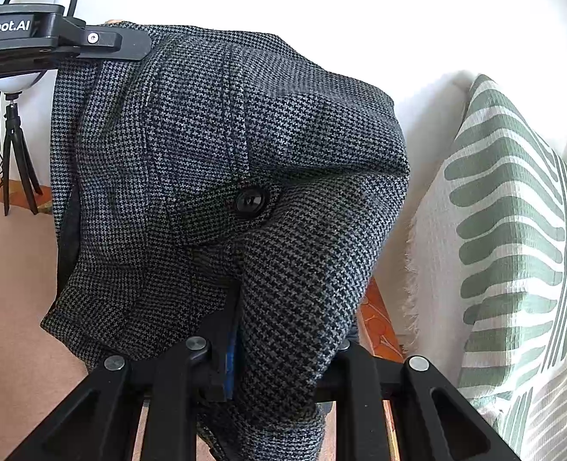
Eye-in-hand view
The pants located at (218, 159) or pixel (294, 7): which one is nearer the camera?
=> Going with the pants located at (218, 159).
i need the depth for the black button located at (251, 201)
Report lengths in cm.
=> The depth is 12.4 cm.
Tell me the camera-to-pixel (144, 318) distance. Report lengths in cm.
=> 11.5 cm or so.
